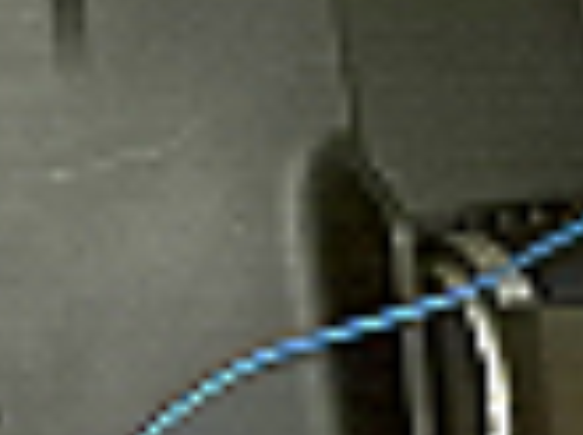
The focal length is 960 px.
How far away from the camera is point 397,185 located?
0.51m

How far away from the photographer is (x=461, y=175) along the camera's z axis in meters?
0.52

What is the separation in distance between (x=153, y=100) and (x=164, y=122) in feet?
0.04

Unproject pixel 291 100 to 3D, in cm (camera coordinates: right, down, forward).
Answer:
(0.1, -5.7, 46.6)

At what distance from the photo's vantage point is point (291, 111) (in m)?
0.47

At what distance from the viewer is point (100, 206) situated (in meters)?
0.44

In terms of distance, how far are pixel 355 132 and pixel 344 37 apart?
66 millimetres

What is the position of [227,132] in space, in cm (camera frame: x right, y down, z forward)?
(-2.9, -4.0, 45.5)

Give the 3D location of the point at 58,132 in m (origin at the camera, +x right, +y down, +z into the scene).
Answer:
(-0.103, -0.039, 0.438)

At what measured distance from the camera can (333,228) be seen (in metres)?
0.46

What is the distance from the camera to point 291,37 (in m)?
0.47

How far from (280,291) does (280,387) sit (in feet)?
0.14

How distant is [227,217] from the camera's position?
0.45m

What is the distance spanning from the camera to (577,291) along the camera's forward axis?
396 millimetres

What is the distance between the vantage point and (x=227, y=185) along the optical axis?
451 millimetres

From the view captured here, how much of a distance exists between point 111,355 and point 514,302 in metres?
0.17

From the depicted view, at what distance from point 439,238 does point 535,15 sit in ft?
0.66
